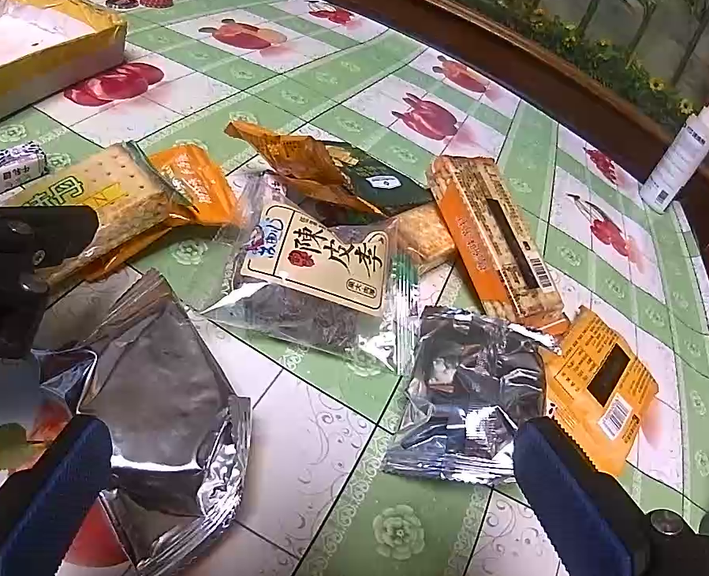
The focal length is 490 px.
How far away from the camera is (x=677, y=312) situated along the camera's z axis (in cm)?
37.8

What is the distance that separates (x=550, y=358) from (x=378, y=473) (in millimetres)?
98

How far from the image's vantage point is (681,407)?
28.7 centimetres

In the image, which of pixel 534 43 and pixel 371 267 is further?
pixel 534 43

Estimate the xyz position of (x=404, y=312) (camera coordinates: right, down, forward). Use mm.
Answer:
(25, 12, 238)

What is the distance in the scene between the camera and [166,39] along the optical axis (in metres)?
0.382

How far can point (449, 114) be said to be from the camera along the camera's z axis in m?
0.466

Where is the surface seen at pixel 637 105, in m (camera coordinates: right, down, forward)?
(0.786, -0.488, 1.100)

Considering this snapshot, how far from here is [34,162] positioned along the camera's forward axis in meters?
0.212

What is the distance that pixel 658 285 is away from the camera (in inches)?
15.61

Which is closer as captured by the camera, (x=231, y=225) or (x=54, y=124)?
(x=231, y=225)

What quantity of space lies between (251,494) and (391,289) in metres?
0.114

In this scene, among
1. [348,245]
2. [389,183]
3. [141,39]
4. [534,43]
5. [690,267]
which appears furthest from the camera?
[534,43]

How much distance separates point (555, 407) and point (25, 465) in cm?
23.8

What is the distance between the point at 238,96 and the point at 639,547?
366mm

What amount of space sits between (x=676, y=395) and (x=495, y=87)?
1.480 ft

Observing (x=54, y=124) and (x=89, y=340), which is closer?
(x=89, y=340)

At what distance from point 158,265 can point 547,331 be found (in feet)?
0.708

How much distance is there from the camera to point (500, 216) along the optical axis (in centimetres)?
27.8

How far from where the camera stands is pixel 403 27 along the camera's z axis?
1.169 m

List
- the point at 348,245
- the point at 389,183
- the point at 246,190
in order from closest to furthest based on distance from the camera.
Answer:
the point at 348,245, the point at 246,190, the point at 389,183

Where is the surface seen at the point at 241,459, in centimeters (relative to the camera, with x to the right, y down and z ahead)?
(-3.6, 5.6, 14.9)

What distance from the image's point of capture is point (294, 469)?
17.3 centimetres
